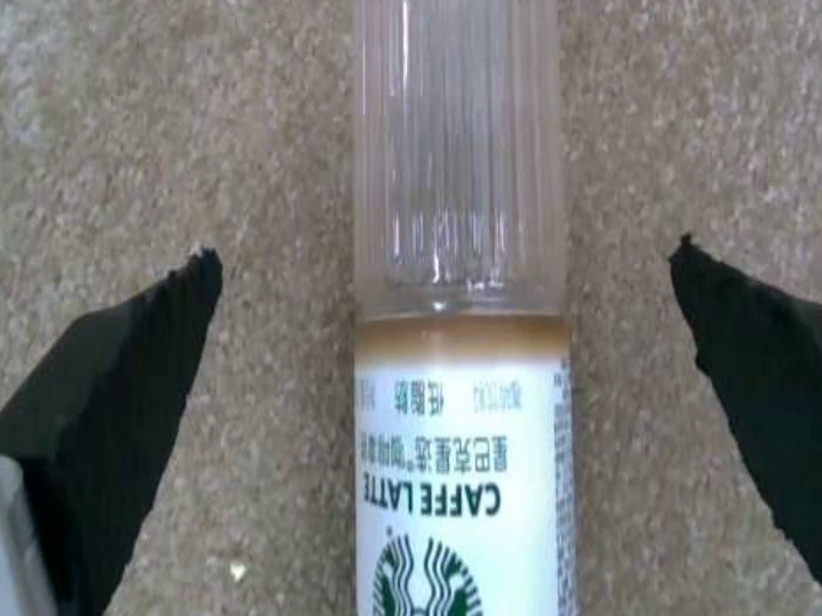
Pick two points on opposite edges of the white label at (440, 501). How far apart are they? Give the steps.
Physical span ≈ 4.6 cm
Opposite edges: (356, 503), (572, 500)
Span in pixels = sqrt((572 - 356)^2 + (503 - 500)^2) = 216 px
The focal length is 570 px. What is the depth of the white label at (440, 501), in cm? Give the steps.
Distance = focal length * physical span / span in pixels = 570 * 4.6 / 216 = 12.1 cm
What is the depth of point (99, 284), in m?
0.162
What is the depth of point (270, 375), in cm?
16.2
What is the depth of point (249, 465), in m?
0.160
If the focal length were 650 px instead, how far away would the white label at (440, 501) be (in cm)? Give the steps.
Distance = focal length * physical span / span in pixels = 650 * 4.6 / 216 = 13.8 cm
